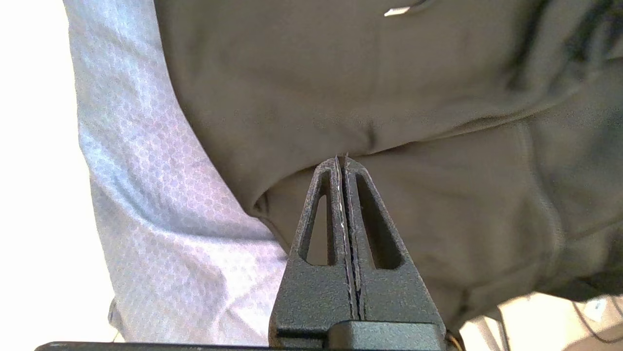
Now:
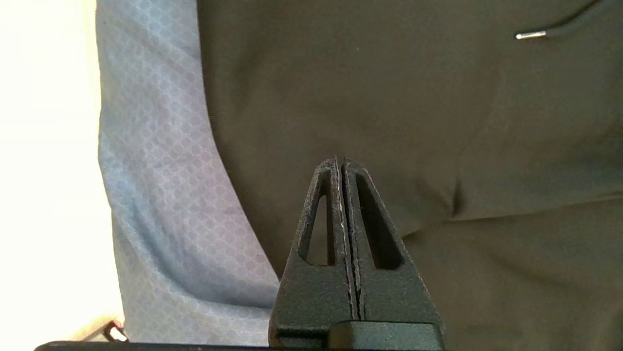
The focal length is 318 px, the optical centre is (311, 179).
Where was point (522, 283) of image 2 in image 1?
[433, 199]
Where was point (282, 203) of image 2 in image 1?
[234, 145]
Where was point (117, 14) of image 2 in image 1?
[90, 23]
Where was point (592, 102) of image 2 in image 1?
[455, 58]
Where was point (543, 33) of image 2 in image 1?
[407, 9]
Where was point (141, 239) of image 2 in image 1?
[123, 198]
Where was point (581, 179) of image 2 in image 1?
[458, 113]
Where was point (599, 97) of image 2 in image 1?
[459, 54]
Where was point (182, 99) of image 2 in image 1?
[148, 81]
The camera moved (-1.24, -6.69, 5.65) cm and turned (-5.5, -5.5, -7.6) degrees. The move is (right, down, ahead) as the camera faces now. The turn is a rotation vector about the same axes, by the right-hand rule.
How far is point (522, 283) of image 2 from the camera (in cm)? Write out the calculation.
Same point in image 1: (433, 199)
Lens distortion: small
With the camera's turn undone = (433, 199) rotated by (5.5, 5.5, 7.6) degrees = (467, 187)
Shift in y = 187 − 283 = -96 px
Pixels from centre = 187 − 179 = 8 px
Depth = (focal length × move down − pixels from centre × move ahead) / shift = (318 × (-6.69) − 8 × 5.65) / (-96) = (-2127.42 − 45.2) / (-96) = -2172.62 / (-96) = 22.6 cm
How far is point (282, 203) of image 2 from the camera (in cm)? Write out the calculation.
Same point in image 1: (234, 145)
Lens distortion: small
With the camera's turn undone = (234, 145) rotated by (5.5, 5.5, 7.6) degrees = (272, 107)
Shift in y = 107 − 203 = -96 px
Pixels from centre = 107 − 179 = -72 px
Depth = (focal length × move down − pixels from centre × move ahead) / shift = (318 × (-6.69) − (-72) × 5.65) / (-96) = (-2127.42 − (-406.8)) / (-96) = -1720.62 / (-96) = 17.9 cm
